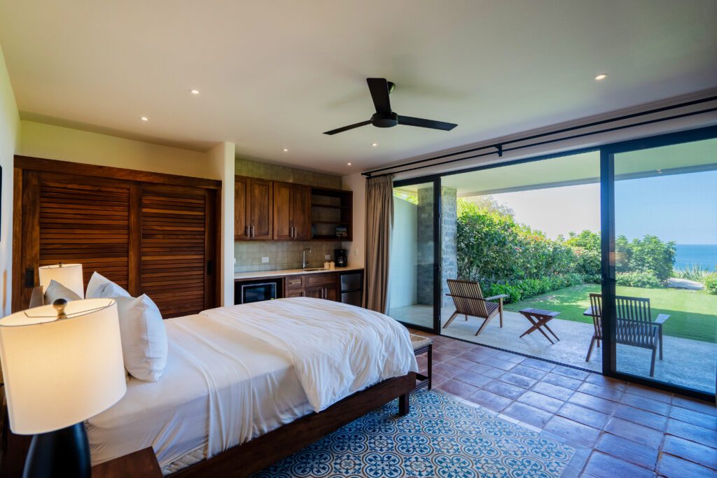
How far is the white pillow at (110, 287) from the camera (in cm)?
199.9
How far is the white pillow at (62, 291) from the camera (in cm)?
179.7
